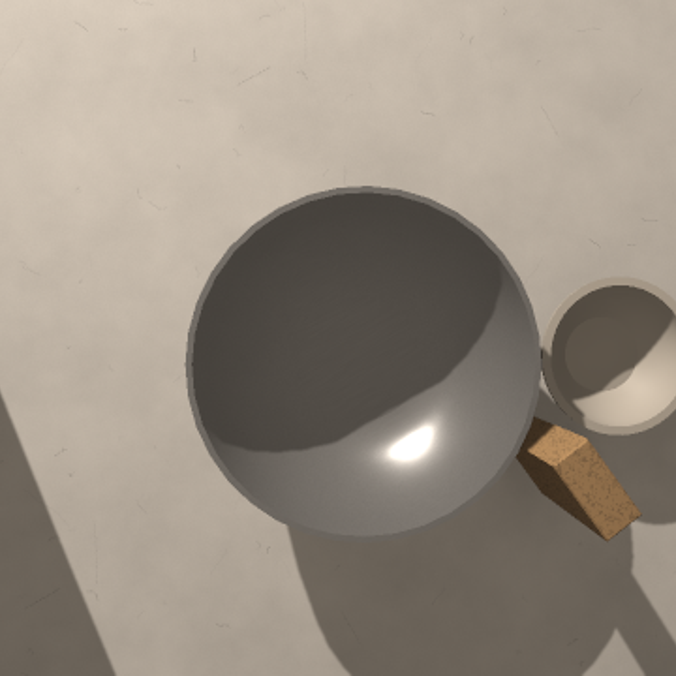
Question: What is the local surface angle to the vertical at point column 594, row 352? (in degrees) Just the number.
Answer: 90

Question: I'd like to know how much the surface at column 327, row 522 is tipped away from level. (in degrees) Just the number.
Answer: 74

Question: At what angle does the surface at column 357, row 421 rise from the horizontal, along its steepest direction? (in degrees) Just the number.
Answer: 7

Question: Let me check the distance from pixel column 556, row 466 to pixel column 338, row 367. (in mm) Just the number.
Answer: 136

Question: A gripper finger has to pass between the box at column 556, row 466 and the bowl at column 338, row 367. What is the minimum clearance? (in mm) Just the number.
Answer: 5

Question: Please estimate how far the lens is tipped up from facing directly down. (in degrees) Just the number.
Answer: 2

